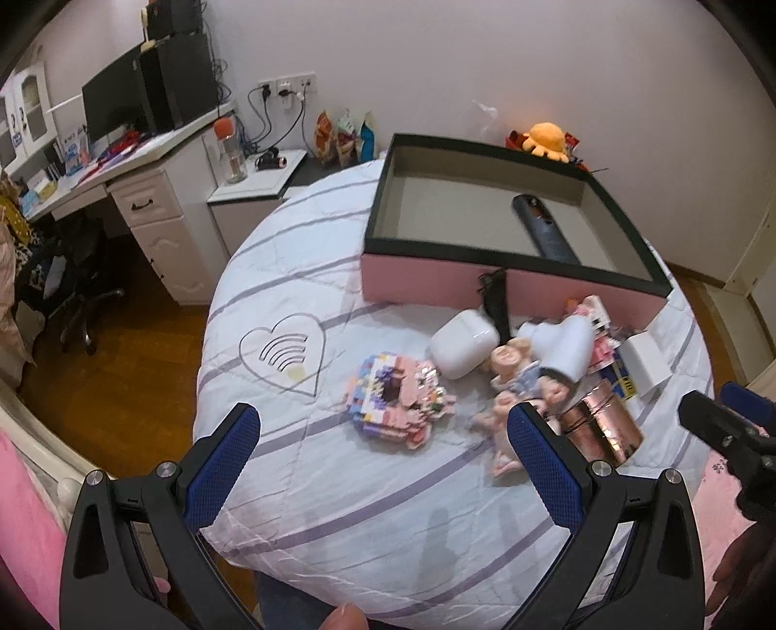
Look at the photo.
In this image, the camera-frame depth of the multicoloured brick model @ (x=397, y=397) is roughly 164 mm.
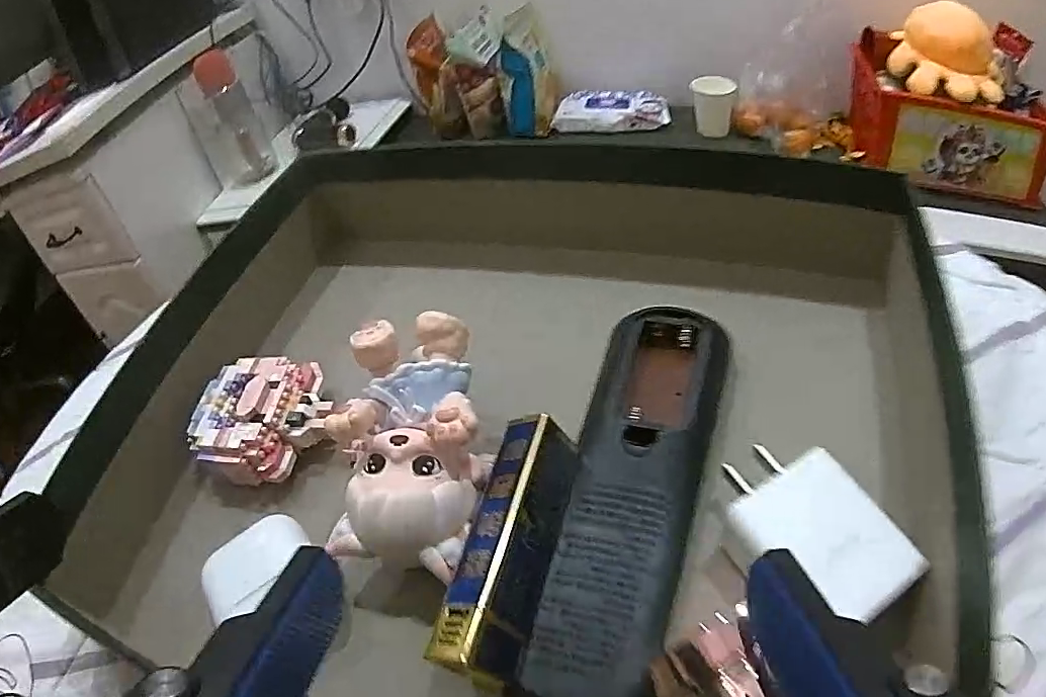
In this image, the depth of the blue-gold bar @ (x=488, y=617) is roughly 149 mm.
